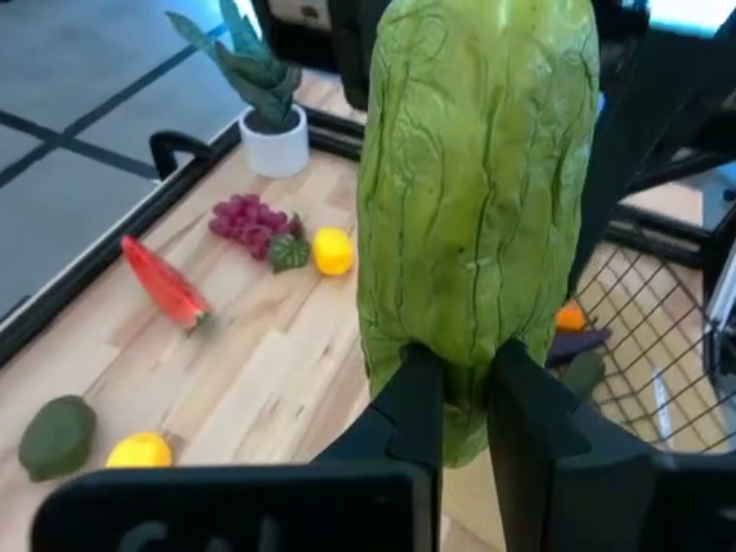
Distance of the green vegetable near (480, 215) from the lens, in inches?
3.5
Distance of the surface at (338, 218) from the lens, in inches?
28.2
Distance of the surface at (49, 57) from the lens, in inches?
104.7
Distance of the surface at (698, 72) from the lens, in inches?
4.9
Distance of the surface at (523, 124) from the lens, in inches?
3.3
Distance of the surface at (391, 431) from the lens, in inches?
2.6
